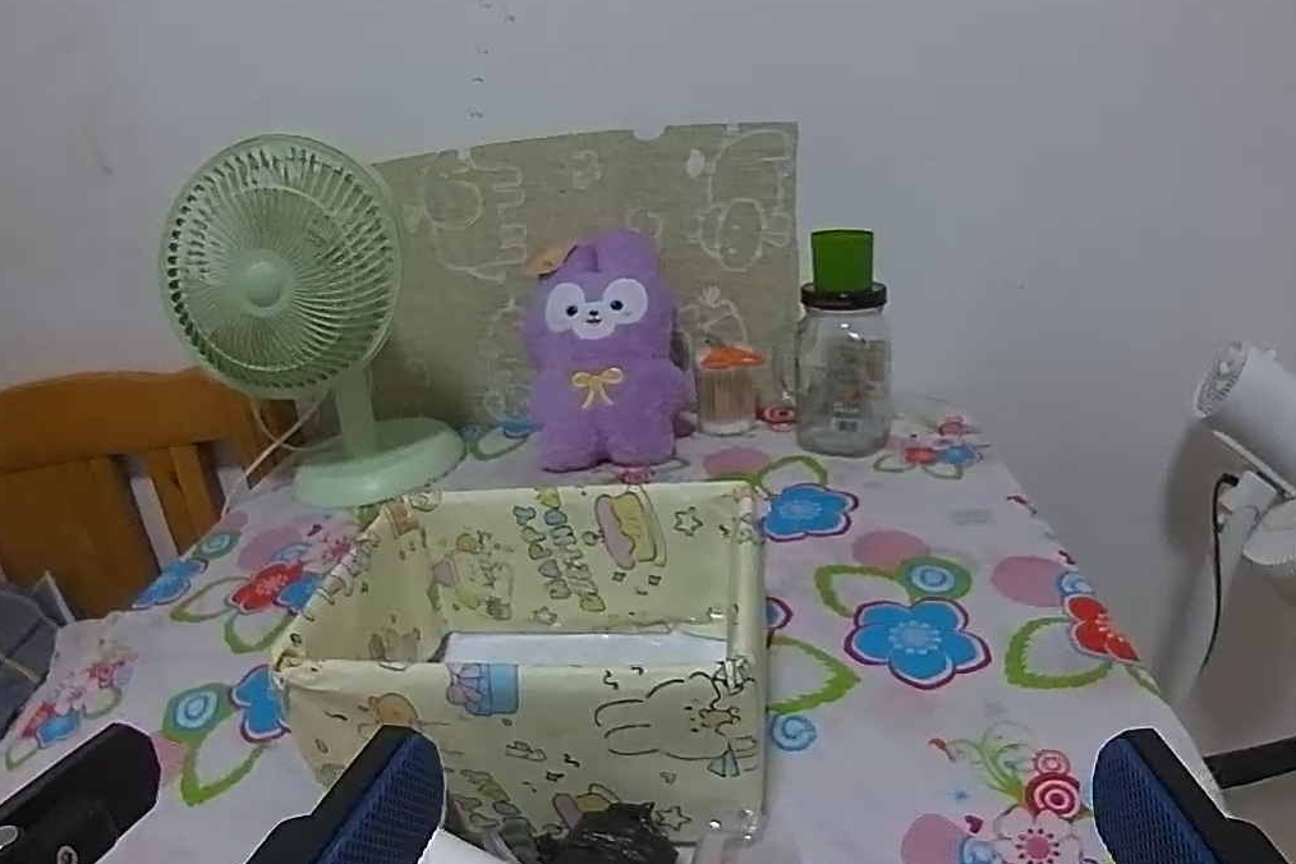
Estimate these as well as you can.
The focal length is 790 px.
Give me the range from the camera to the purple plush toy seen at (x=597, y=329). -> 64.5 centimetres
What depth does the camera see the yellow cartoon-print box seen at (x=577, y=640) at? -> 41.6 centimetres
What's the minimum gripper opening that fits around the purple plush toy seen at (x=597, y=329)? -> 12.5 centimetres
